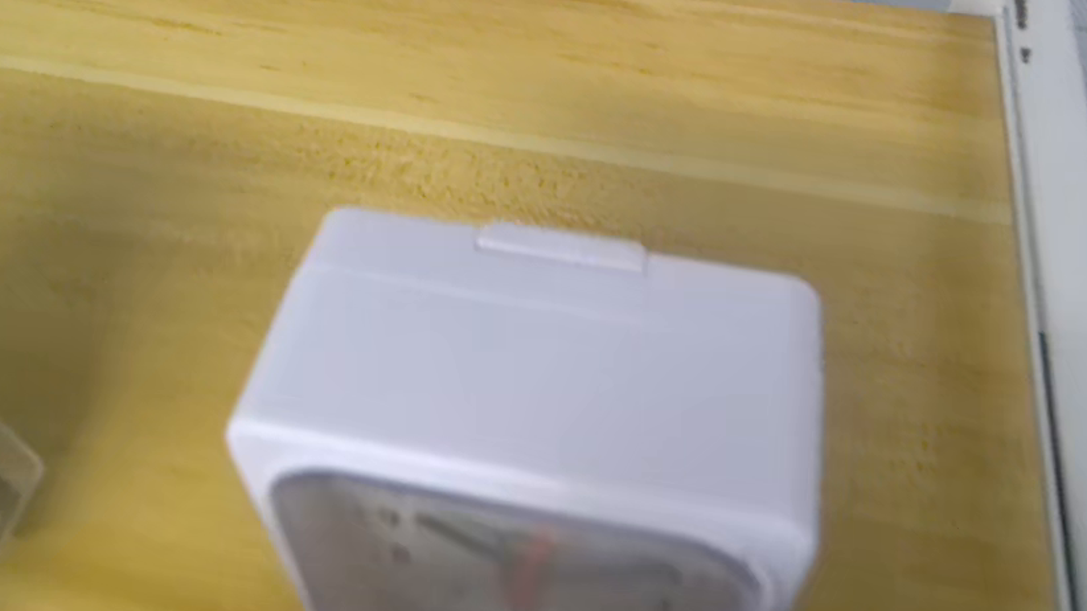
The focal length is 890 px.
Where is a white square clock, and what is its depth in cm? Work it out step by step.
Pixel: (528, 422)
Endpoints: (240, 403), (818, 526)
Size in the image = √((818 − 240)² + (526 − 403)²) = 591 px
Physical size ≈ 5.8 cm
Distance from the camera = focal length × physical size ÷ size in the image = 890 × 5.8 ÷ 591 = 8.7 cm
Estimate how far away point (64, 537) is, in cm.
14.2
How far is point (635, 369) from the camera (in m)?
0.09
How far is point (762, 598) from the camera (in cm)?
9.2
